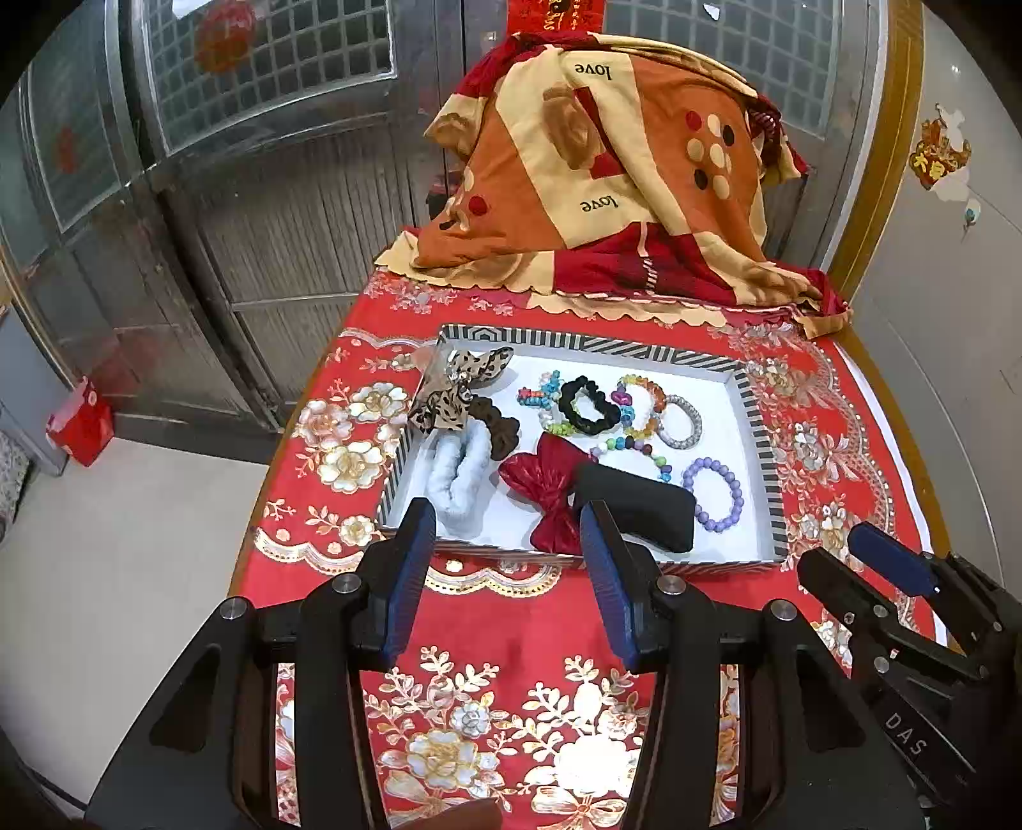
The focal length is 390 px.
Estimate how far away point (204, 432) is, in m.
1.35
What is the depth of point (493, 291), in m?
0.51
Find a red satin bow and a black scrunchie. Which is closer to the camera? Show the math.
Red satin bow: pixel (541, 477), depth ≈ 30.8 cm
Black scrunchie: pixel (612, 416), depth ≈ 35.6 cm
Comparison: 30.8 < 35.6
Closer to the camera: red satin bow
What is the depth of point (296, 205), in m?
0.69
